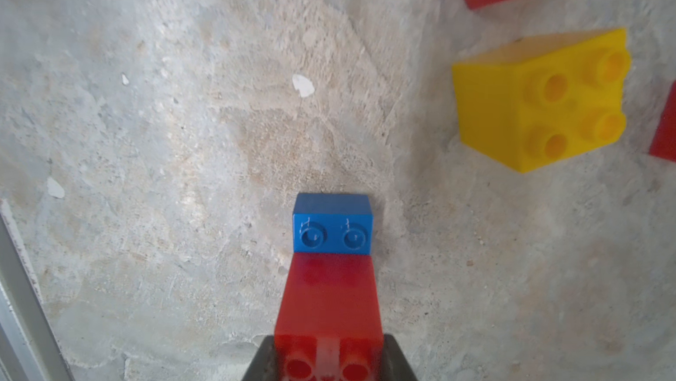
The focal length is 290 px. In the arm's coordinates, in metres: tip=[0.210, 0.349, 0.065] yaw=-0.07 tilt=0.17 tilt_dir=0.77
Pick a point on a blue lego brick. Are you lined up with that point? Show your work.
Blue lego brick: pixel (332, 218)
Going straight down, the gripper lands at: (329, 347)
Gap right in the image ≈ 0.005 m
Gap up in the image ≈ 0.027 m
Image right, in the arm's axes = (cos(yaw), sin(yaw)) = (cos(-0.07), sin(-0.07)) = (0.998, -0.070)
Image up, in the arm's axes = (-sin(yaw), cos(yaw)) = (0.070, 0.998)
Move = gap right · image right + gap up · image up = 0.005 · (0.998, -0.070) + 0.027 · (0.070, 0.998) = (0.007, 0.027) m
New position = tip + move = (0.210, 0.349) + (0.007, 0.027) = (0.217, 0.376) m
Distance to move = √(0.007² + 0.027²) = 0.028 m
Lined up (within 0.02 m)? 0.028 ≥ 0.02, so no
